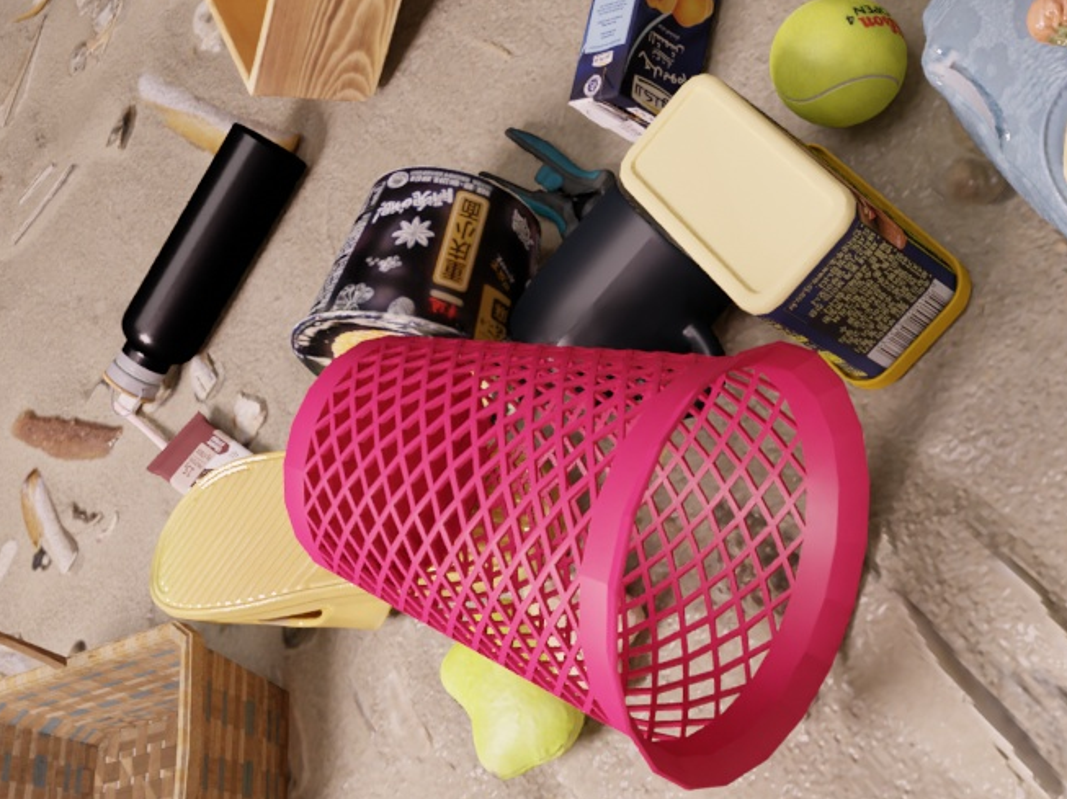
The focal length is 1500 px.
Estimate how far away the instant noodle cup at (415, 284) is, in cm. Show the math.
Edge pixels: (294, 353), (538, 217)
Real size across the view ≈ 15.9 cm
Apparent size = sqrt((538 - 294)^2 + (353 - 217)^2) = 279 px
Depth = focal length * real size / apparent size = 1500 * 15.9 / 279 = 85.5 cm
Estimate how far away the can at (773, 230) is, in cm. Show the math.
Edge pixels: (651, 122), (928, 352)
Real size across the view ≈ 16.9 cm
Apparent size = sqrt((928 - 651)^2 + (352 - 122)^2) = 360 px
Depth = focal length * real size / apparent size = 1500 * 16.9 / 360 = 70.4 cm
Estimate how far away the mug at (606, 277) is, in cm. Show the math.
Edge pixels: (515, 303), (731, 303)
Real size across the view ≈ 11.0 cm
Apparent size = 731 - 515 = 216 px
Depth = focal length * real size / apparent size = 1500 * 11.0 / 216 = 76.4 cm
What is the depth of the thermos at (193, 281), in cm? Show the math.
Edge pixels: (274, 142), (126, 395)
Real size across the view ≈ 21.4 cm
Apparent size = sqrt((274 - 126)^2 + (395 - 142)^2) = 293 px
Depth = focal length * real size / apparent size = 1500 * 21.4 / 293 = 109.6 cm
